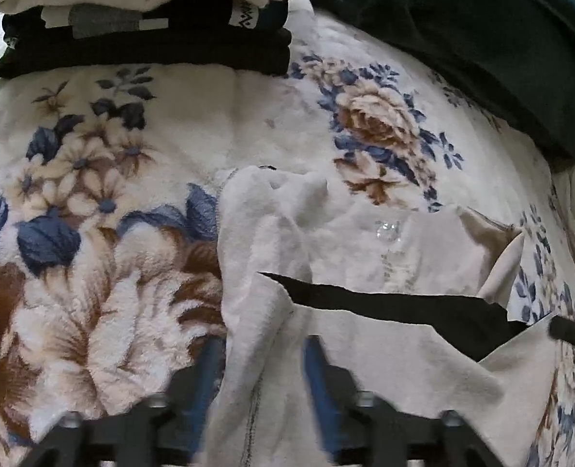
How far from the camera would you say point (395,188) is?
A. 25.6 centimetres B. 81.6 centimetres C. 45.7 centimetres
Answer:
A
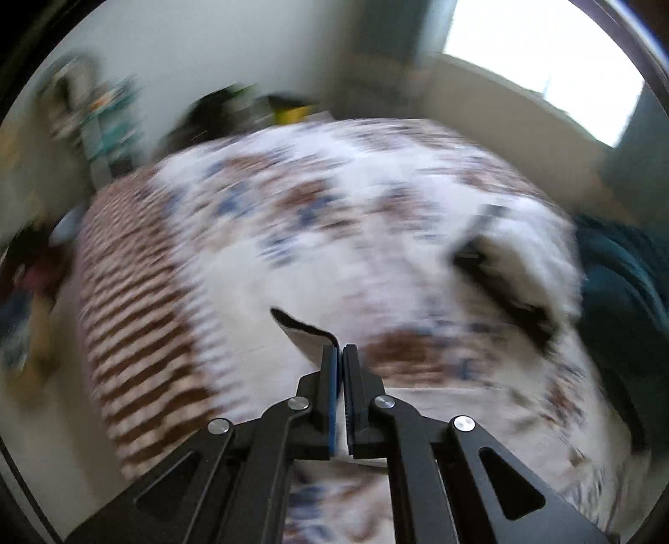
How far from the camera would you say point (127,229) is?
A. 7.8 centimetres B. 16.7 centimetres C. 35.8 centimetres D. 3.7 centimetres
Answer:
C
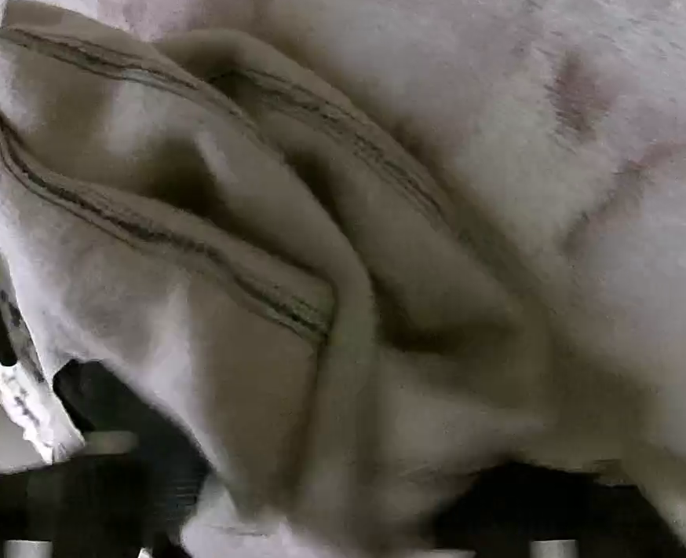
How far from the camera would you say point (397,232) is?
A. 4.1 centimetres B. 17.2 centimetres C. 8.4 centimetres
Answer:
C
